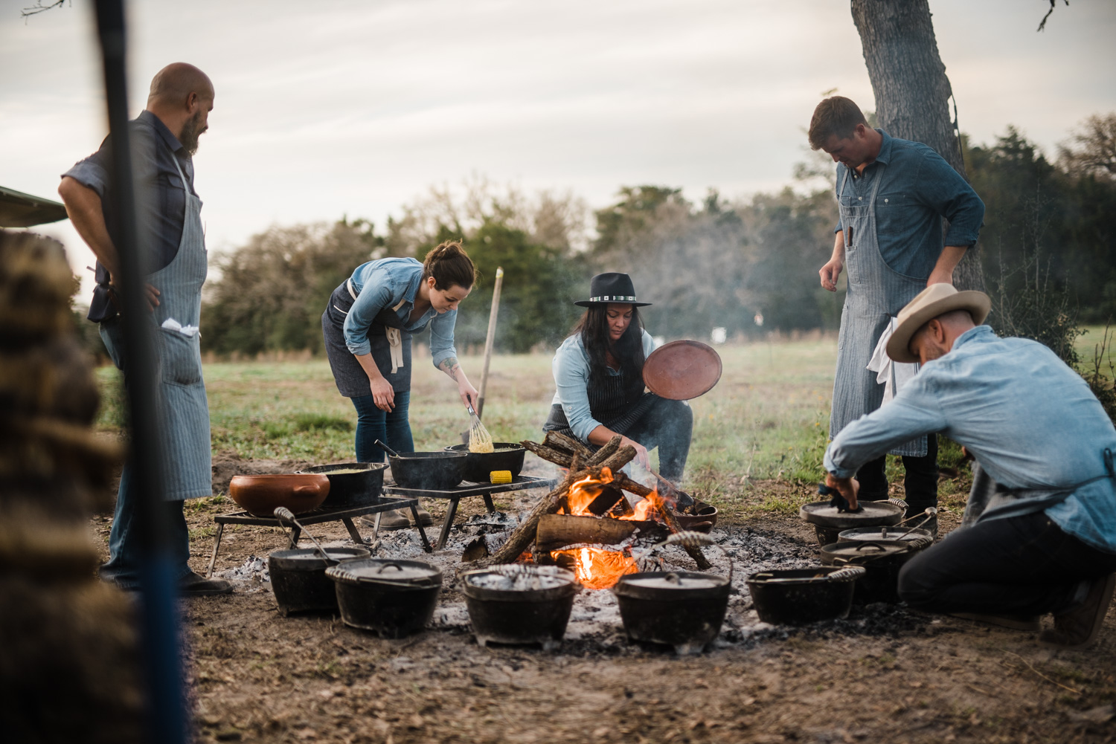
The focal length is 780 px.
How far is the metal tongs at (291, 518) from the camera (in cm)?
354.3
